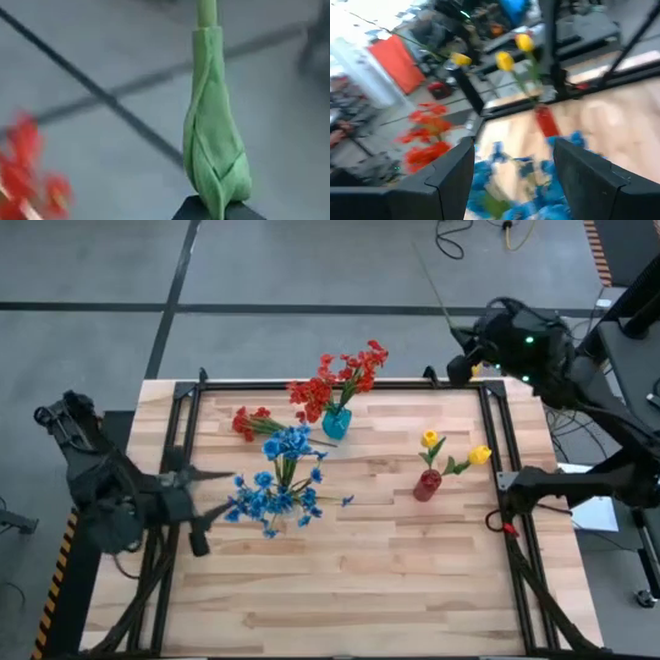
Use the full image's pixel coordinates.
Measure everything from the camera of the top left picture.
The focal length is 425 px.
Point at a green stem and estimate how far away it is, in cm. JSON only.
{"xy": [213, 164], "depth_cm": 10.1}
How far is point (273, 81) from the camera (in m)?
2.736
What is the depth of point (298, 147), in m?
2.266
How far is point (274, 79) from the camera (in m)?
2.755
